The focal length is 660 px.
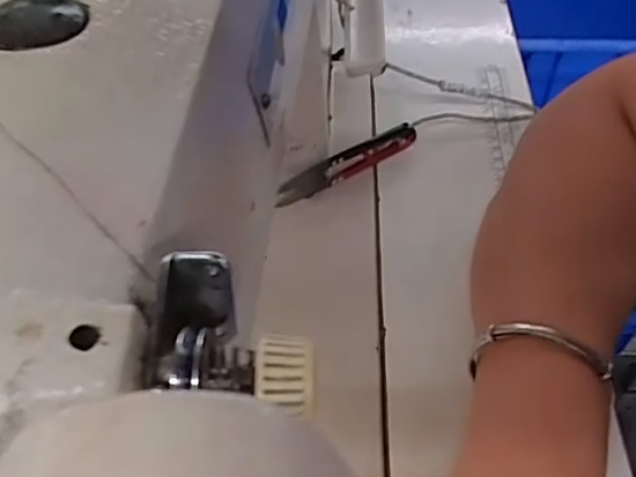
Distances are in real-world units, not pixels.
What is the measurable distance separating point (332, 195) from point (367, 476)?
17.8cm

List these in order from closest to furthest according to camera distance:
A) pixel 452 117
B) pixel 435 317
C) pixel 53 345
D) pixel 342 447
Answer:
pixel 53 345, pixel 342 447, pixel 435 317, pixel 452 117

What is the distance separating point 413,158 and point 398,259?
8.8cm

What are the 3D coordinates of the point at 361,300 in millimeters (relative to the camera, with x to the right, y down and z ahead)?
(24, 34, 362)

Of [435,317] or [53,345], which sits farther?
[435,317]

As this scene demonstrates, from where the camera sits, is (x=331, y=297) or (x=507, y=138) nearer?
(x=331, y=297)

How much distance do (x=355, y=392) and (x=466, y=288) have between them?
88mm

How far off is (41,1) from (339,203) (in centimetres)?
27.8

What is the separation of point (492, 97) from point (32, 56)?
370 mm

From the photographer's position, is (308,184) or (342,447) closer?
(342,447)

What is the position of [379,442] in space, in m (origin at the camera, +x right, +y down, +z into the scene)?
(0.030, 0.098, 0.311)

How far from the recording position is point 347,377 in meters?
0.33

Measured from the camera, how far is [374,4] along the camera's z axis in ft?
1.43

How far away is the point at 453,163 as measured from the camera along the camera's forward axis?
1.423 feet

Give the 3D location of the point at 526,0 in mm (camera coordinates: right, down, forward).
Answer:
(321, -366, 1016)

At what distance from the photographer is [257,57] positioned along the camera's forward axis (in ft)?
0.59

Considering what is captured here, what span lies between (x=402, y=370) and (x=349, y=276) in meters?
0.07

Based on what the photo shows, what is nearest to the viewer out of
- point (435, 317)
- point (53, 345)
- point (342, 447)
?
point (53, 345)

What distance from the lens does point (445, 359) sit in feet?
1.11

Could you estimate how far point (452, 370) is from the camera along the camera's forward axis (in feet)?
1.10

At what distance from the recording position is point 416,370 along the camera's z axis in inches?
13.22

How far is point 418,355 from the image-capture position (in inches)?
13.41

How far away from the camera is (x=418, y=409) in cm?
32.2
